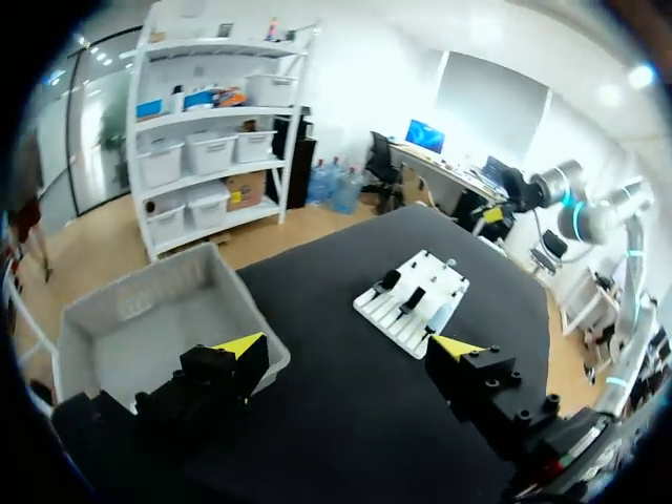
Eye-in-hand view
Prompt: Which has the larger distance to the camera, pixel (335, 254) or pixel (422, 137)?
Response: pixel (422, 137)

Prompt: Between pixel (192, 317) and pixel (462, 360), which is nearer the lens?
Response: pixel (462, 360)

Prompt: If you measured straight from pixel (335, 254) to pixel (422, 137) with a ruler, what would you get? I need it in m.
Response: 2.808

